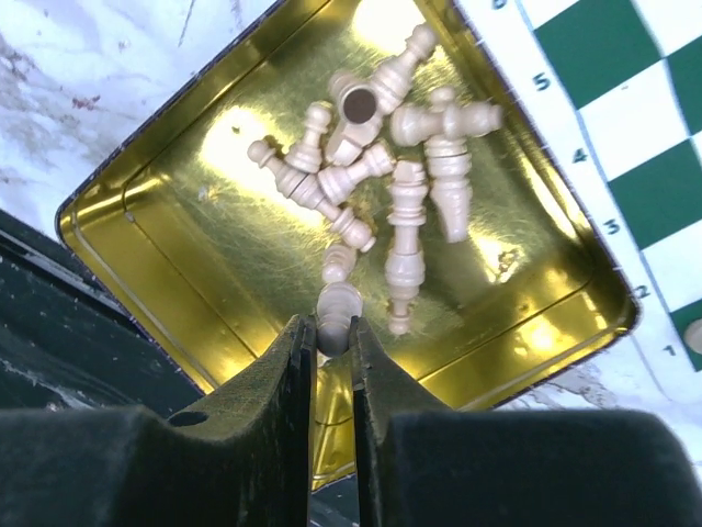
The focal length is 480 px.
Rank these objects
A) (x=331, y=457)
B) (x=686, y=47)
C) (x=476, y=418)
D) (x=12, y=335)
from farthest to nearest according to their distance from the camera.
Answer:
(x=12, y=335) → (x=331, y=457) → (x=686, y=47) → (x=476, y=418)

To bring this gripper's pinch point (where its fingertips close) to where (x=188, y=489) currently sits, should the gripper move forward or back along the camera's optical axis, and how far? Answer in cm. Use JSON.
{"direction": "back", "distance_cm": 10.6}

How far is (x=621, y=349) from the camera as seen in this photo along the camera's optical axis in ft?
0.783

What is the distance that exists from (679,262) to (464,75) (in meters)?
0.132

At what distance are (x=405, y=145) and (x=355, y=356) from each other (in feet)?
0.383

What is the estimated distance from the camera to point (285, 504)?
7.8cm

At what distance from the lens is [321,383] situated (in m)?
0.258

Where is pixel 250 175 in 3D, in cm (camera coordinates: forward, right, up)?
(22.5, -4.7, 4.2)

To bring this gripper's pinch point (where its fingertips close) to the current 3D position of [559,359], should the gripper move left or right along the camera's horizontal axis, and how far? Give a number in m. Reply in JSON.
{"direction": "right", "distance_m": 0.090}

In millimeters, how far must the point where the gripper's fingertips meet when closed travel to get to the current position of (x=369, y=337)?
31

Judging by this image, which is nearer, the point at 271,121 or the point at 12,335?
the point at 271,121

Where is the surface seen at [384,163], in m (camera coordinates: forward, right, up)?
(0.202, 0.014, 0.042)

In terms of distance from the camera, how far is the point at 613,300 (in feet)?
0.624

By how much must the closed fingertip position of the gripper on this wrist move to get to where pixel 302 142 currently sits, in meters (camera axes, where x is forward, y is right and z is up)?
(0.055, -0.015, 0.072)

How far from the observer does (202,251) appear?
24.0 cm

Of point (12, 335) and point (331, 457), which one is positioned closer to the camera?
point (331, 457)

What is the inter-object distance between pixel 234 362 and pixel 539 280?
0.153 metres

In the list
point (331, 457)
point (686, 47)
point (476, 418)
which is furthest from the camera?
point (331, 457)

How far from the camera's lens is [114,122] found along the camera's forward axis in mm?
225

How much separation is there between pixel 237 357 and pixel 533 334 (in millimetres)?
145

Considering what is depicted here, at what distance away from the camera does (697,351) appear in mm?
226

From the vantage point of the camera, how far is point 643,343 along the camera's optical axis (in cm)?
23.5

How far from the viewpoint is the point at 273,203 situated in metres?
0.228

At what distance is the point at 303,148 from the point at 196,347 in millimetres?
103

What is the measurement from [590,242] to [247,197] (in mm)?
153

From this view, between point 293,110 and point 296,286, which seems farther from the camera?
point 296,286

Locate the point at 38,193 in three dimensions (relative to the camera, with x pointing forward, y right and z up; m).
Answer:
(0.241, -0.160, 0.036)
